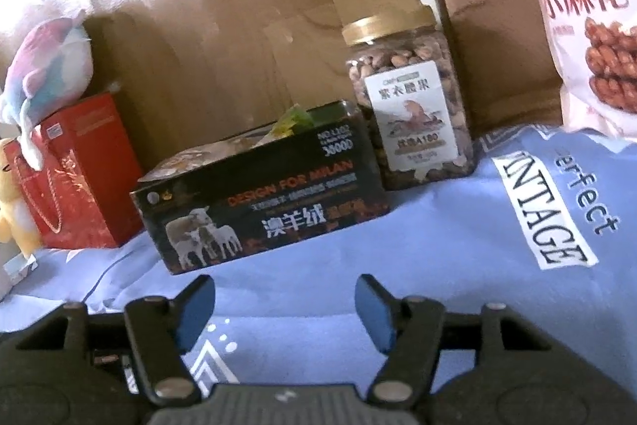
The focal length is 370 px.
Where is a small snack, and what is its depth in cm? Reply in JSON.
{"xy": [401, 72], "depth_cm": 26.9}
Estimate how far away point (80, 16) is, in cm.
41.2
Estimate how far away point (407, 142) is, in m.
0.29
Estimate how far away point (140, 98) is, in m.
0.47
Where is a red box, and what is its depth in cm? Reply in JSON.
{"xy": [79, 204], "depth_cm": 43.8}
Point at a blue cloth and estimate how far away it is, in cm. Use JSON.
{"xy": [451, 242], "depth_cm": 22.1}
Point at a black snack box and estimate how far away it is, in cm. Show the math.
Pixel: (308, 184)
Opposite edges: (245, 150), (276, 247)
Size in the image = √((276 - 245)² + (247 - 150)²) = 102 px
True size ≈ 8.0 cm
Depth = focal length × true size / size in the image = 370 × 8.0 / 102 = 29.0 cm
